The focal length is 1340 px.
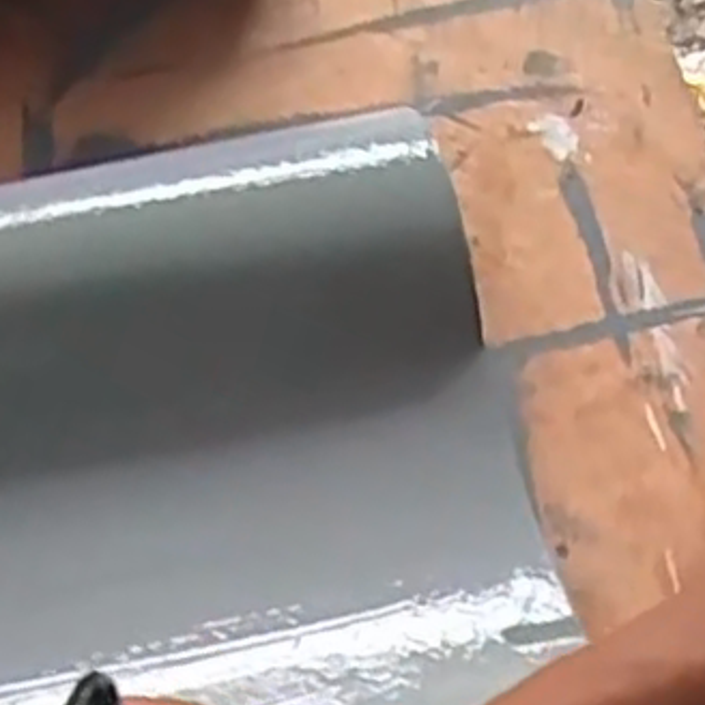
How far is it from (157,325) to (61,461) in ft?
0.221

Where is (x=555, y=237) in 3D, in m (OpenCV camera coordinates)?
(0.093, -0.053, 0.611)

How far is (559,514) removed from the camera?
547mm

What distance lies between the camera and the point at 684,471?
55.8 cm

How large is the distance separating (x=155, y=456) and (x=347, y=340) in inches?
3.60

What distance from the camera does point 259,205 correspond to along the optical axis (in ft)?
1.821

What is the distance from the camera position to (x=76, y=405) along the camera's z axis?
1.780 ft

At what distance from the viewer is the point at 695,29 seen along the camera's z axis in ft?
5.414

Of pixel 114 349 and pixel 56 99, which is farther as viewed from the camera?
pixel 56 99

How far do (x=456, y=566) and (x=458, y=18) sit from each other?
293mm

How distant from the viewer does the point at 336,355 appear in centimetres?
55.2

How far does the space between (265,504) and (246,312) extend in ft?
0.257

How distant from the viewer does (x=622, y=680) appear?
329mm

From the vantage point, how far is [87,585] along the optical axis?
53.1cm

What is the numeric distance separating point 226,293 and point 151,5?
0.207 meters

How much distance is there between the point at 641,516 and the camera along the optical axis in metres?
0.544

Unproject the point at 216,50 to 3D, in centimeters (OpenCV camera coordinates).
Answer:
(-6.8, -15.1, 66.2)

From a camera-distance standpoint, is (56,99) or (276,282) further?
(56,99)

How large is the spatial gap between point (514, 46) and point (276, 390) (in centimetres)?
23.1

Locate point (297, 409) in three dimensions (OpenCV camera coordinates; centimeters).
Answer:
(-2.3, 2.3, 54.8)
